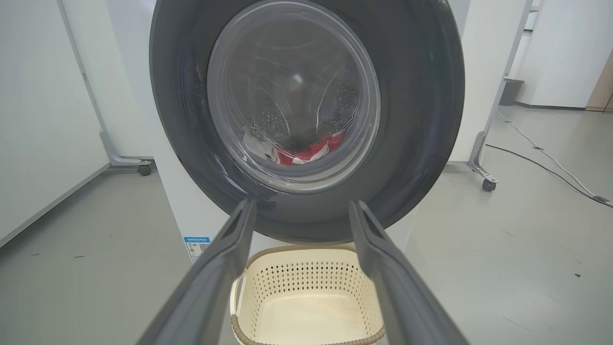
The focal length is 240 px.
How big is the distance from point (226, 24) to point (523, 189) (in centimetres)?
129.3

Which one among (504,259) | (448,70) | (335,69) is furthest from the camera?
(504,259)

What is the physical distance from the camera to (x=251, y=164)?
0.459 meters

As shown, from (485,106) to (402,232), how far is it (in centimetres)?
78.4

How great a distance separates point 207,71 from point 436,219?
2.736 feet

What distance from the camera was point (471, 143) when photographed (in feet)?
3.426

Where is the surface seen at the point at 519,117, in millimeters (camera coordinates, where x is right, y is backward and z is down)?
(1924, -2021, -490)

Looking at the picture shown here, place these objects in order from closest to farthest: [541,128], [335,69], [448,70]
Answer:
[448,70]
[335,69]
[541,128]

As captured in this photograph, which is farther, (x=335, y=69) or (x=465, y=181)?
(x=465, y=181)

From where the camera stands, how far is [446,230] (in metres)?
0.766

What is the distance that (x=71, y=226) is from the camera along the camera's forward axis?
791mm

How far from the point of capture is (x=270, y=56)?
411mm

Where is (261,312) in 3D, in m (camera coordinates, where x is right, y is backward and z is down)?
(-0.099, -0.509, 0.311)

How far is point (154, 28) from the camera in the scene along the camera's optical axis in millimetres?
327

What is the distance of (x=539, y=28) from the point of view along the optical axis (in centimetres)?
206.3

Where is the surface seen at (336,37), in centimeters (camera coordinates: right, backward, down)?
(4.9, -37.0, -21.5)

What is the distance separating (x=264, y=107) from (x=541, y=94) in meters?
3.130

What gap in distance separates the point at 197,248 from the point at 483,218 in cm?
94.5

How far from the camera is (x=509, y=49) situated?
0.835 m

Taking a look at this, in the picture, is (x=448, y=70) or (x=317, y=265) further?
(x=317, y=265)

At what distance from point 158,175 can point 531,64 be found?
340.4cm

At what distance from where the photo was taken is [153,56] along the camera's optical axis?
347 millimetres

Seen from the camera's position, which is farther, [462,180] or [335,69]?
[462,180]
